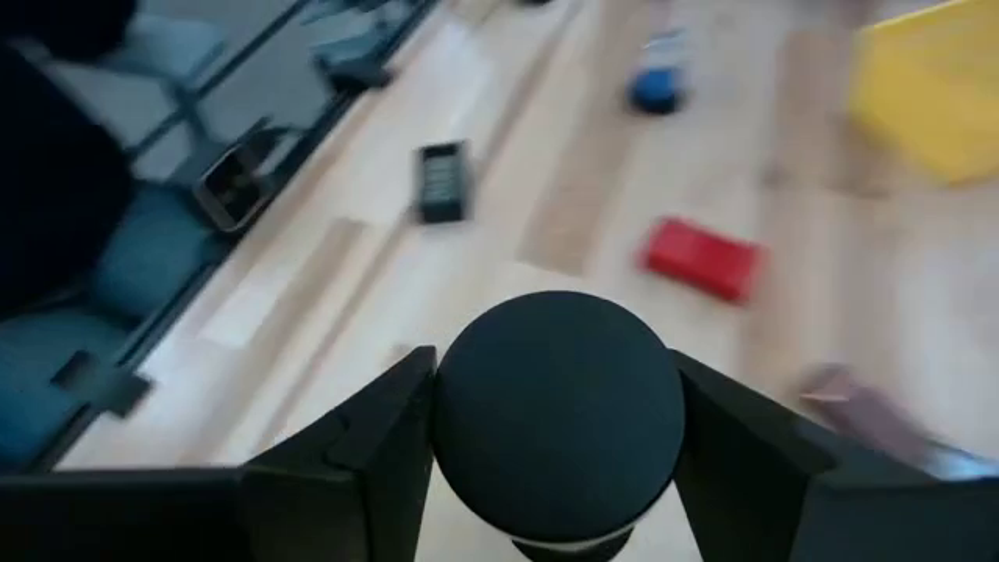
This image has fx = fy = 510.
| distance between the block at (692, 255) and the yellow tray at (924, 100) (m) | 0.176 |
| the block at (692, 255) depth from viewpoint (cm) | 29.3 |
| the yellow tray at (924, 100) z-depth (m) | 0.306 |
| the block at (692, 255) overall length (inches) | 2.3 |
